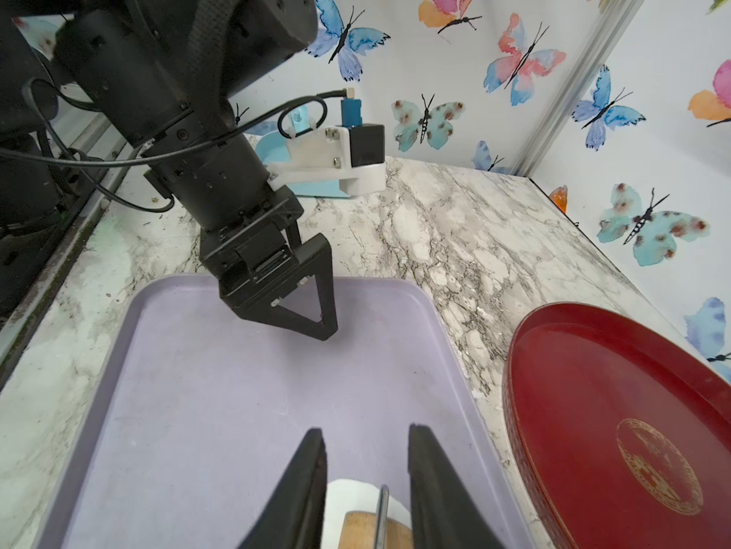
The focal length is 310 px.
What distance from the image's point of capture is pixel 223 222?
0.174 m

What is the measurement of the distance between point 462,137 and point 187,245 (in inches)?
22.67

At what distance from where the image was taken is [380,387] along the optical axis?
25.6cm

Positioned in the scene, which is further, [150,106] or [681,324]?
[681,324]

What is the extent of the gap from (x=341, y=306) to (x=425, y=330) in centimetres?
8.7

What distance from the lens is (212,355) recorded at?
0.235 meters

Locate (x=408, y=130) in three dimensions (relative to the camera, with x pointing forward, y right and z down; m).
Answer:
(0.623, 0.087, -0.272)

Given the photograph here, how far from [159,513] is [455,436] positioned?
20.1 centimetres

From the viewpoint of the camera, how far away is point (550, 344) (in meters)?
0.340

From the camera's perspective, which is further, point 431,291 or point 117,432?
point 431,291

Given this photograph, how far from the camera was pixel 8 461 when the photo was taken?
0.552 feet

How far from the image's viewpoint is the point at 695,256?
0.446 meters

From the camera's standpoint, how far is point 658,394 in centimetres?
33.4

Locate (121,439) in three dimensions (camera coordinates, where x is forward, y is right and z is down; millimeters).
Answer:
(186, -151, 95)

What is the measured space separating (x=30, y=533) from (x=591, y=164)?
80.8 cm

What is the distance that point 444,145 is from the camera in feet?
2.166

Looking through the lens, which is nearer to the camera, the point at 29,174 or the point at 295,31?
the point at 295,31

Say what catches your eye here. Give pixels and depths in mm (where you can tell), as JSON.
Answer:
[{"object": "wooden roller", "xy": [363, 530]}, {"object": "dough", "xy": [348, 494], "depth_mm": 196}]
